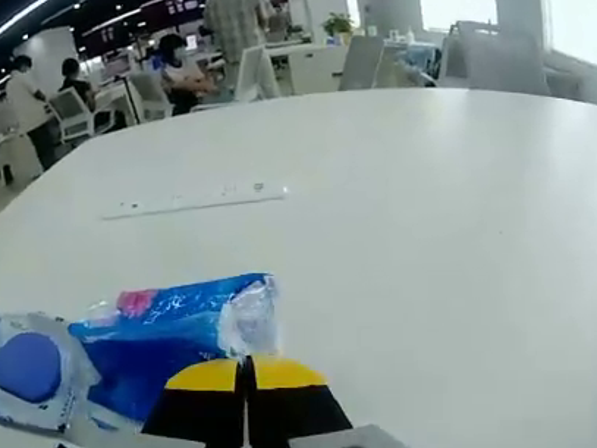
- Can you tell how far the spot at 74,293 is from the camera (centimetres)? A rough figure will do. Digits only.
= 28
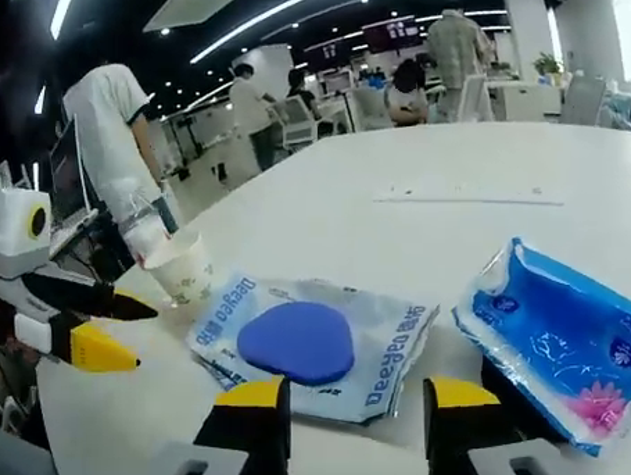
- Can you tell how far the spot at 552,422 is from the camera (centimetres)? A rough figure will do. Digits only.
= 8
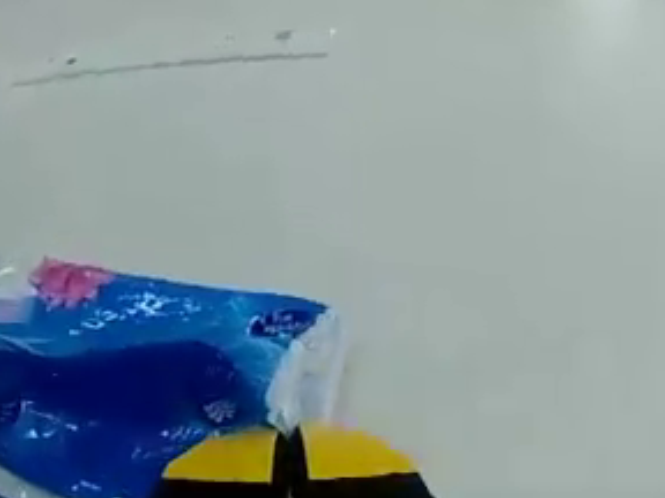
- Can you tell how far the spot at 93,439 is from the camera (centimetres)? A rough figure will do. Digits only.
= 13
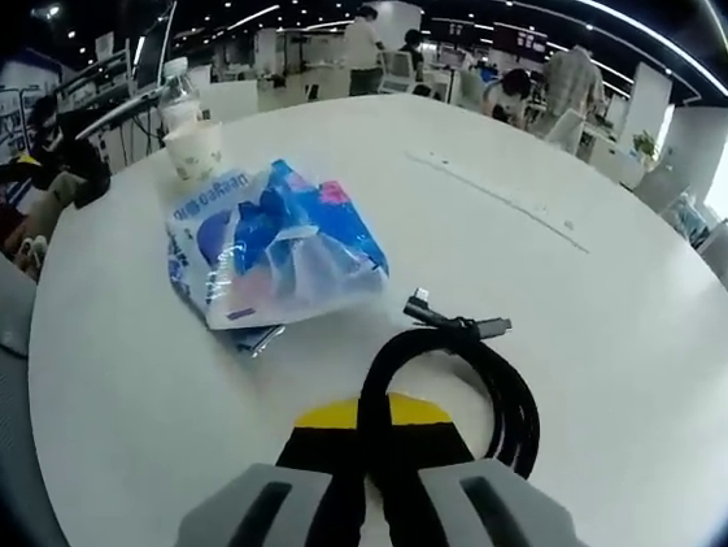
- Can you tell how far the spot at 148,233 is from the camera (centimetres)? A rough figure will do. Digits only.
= 23
